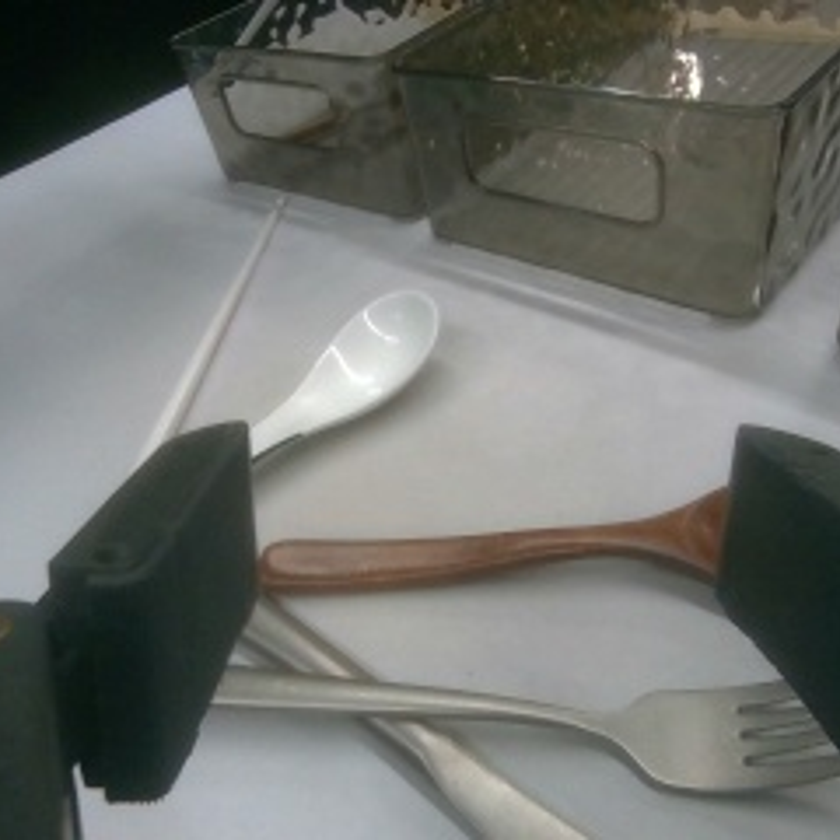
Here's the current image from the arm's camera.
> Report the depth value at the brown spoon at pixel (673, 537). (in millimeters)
I'd say 194 millimeters.
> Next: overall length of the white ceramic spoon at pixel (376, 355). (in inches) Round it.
3 inches end to end.
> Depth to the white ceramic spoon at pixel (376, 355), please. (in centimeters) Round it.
Close to 27 centimeters.
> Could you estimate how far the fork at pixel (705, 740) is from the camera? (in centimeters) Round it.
16 centimeters, roughly.
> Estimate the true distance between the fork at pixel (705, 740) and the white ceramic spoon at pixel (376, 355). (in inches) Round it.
approx 6 inches
